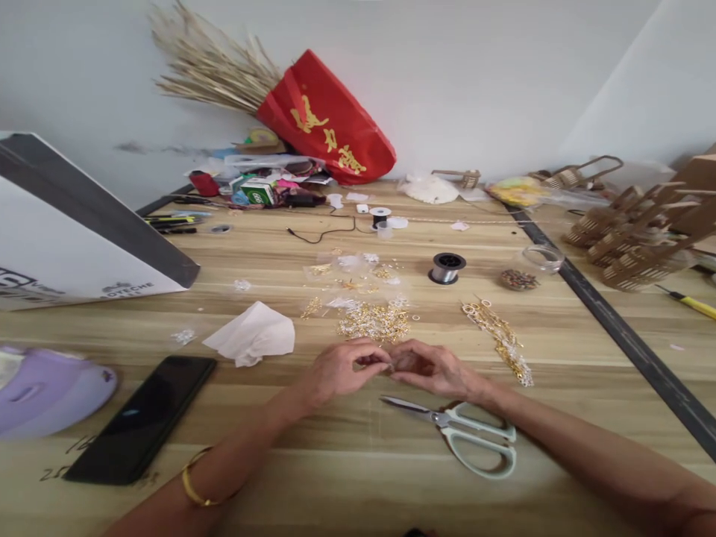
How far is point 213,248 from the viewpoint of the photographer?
632mm

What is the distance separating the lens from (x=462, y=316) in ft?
1.351

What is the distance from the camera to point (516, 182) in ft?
2.555

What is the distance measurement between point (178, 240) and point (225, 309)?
1.172 ft

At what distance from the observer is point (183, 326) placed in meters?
0.449

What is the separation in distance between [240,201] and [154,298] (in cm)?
46.4

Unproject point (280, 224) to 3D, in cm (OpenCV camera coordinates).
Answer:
(-21.7, -16.9, 70.8)

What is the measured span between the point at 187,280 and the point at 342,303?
0.337 meters

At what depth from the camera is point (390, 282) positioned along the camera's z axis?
1.608 feet

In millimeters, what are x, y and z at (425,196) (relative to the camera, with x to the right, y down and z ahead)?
(249, -344, 821)

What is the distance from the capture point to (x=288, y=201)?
2.524 feet

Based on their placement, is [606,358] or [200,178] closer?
[606,358]

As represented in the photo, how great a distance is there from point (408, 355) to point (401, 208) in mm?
615

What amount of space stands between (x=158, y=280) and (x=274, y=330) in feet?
0.868

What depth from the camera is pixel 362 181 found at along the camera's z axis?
3.074 feet

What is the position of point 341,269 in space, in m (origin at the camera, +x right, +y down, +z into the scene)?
(-0.033, 0.004, 0.531)

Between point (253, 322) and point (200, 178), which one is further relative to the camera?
point (200, 178)

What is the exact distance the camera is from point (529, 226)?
2.161 ft

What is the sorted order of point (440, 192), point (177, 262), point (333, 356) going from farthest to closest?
point (440, 192), point (177, 262), point (333, 356)

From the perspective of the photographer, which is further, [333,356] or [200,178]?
[200,178]

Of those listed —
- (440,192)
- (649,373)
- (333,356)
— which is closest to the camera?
(333,356)

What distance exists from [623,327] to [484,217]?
0.505 m

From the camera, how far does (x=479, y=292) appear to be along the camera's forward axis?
45.5 centimetres
